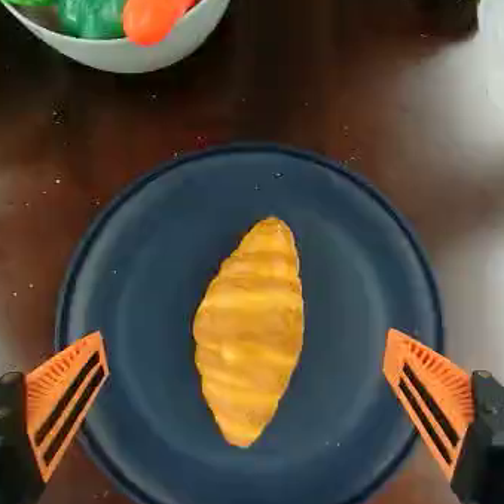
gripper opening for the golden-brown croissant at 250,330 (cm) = 7
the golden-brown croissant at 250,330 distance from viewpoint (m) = 0.20
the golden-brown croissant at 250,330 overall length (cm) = 13
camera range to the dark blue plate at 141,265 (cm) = 25
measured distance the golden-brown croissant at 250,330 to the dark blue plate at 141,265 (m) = 0.09
